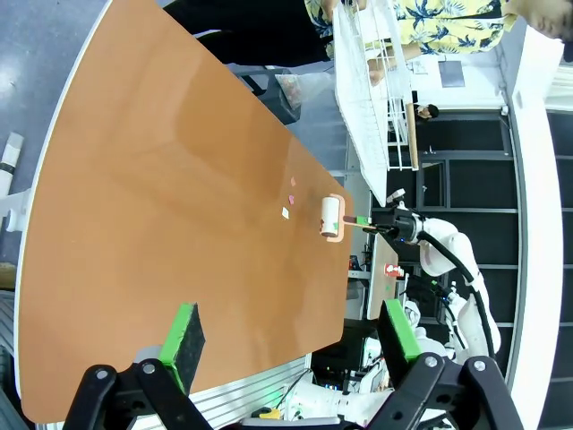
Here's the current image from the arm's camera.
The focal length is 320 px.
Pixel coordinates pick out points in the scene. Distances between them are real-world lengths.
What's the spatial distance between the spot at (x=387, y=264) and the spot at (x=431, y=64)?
2.75 m.
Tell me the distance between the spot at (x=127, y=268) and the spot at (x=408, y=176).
4.24 m.
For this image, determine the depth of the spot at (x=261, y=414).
0.84 m.
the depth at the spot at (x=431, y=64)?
3.49 m.
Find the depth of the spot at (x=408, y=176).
4.15 m.
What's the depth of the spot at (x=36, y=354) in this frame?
0.26 m.
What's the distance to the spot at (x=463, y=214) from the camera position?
3.68 m.
